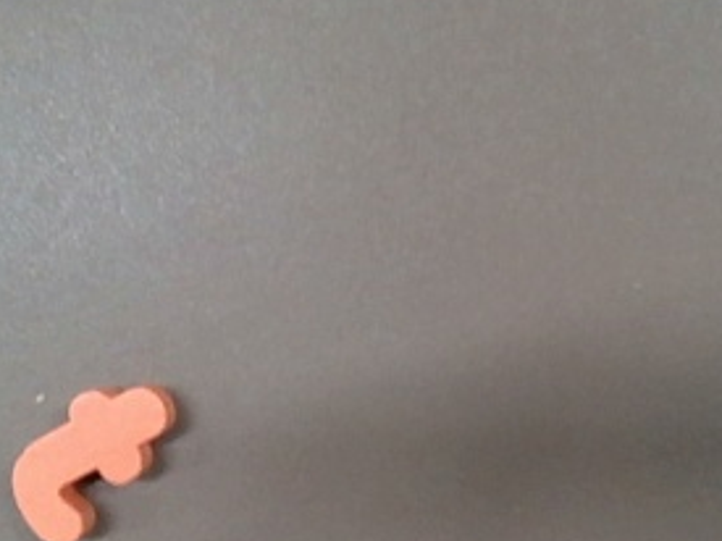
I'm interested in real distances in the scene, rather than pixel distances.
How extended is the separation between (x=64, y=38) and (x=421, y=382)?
0.085m

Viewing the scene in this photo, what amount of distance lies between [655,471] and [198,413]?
0.081m

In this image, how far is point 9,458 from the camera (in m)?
0.177

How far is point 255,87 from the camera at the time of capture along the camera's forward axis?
0.179 meters

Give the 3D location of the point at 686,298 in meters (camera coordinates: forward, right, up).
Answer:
(0.176, 0.056, -0.005)

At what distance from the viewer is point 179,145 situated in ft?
0.585

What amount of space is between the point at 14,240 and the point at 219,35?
0.050m

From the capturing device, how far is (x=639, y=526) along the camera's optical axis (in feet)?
0.573

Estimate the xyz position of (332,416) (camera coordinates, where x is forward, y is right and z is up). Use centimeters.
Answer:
(17.6, -0.5, -2.6)

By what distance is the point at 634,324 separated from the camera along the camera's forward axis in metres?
0.176

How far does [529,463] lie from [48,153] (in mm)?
99

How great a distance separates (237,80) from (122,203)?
2.9 centimetres

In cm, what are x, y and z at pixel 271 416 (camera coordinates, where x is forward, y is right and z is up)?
(17.6, -1.6, -2.6)

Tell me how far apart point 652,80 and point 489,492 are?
0.076 m

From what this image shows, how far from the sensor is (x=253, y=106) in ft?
0.586

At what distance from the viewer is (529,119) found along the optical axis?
0.584ft

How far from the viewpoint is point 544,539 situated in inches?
6.88

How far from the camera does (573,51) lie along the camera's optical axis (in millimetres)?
178
